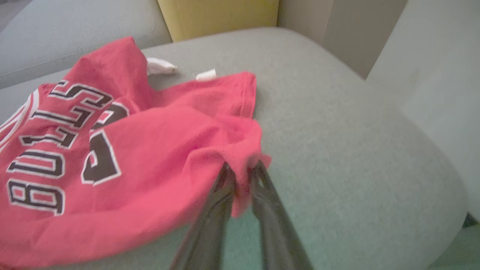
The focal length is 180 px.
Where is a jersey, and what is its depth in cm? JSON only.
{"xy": [117, 148], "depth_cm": 15.9}
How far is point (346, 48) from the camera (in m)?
0.487
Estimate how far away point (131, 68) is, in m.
0.205
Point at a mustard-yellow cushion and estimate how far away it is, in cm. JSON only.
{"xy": [197, 18], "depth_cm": 45.5}
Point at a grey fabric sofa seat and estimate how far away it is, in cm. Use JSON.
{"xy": [367, 182], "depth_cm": 19.5}
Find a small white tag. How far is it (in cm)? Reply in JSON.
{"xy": [209, 75], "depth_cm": 24.9}
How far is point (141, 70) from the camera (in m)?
0.212
